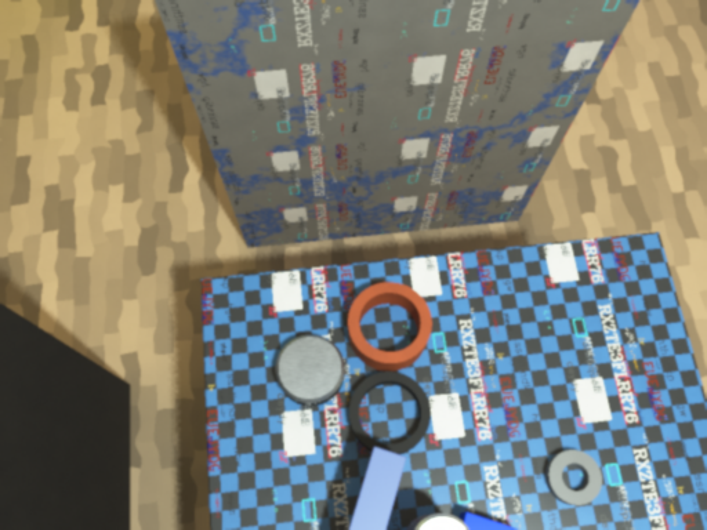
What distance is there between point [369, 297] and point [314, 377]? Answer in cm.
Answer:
12
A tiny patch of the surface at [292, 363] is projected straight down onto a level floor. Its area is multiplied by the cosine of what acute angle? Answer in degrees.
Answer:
0
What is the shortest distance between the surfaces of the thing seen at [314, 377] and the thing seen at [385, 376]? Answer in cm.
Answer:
2
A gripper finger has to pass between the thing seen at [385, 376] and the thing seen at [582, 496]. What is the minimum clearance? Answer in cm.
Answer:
15
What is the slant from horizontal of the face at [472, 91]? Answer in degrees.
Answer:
90
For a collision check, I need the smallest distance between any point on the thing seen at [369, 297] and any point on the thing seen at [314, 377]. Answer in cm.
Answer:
2
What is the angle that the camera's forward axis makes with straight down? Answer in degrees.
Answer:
20
